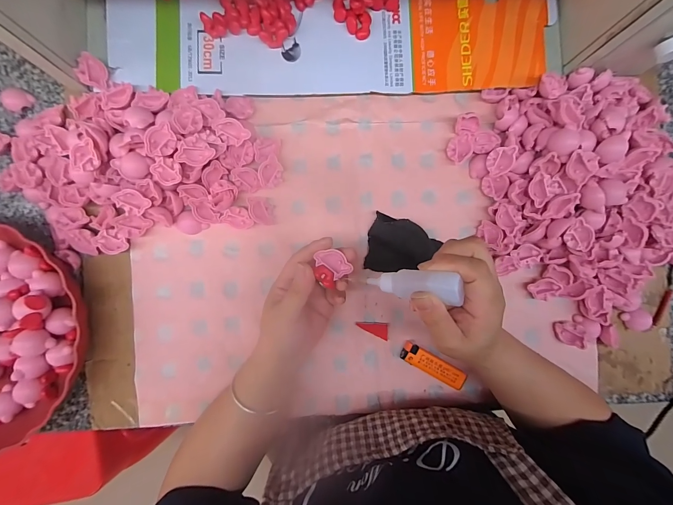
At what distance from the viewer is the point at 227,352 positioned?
1.168 feet

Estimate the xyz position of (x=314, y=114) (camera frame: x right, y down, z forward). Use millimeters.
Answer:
(-26, -163, 361)

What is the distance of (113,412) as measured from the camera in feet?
1.14

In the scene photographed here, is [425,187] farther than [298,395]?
Yes

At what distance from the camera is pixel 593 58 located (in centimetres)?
33.0

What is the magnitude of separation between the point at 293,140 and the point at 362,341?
251 mm

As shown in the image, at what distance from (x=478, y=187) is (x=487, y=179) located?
0.042 ft

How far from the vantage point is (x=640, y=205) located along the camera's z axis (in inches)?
12.75

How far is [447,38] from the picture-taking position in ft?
1.17

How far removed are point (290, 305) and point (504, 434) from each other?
22.8 centimetres

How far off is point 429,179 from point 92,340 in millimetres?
435

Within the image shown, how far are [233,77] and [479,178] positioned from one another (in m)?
0.31

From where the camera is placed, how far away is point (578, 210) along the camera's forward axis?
34.3 cm

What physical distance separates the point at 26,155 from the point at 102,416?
304mm

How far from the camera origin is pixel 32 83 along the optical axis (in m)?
0.35

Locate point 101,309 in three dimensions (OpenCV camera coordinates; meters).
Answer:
(-0.268, 0.065, 0.347)

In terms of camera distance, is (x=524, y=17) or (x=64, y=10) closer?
(x=64, y=10)

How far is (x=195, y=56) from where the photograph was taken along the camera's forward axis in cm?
34.0

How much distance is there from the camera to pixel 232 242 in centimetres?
35.5

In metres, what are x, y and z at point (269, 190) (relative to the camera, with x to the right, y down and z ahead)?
(-0.077, -0.071, 0.351)
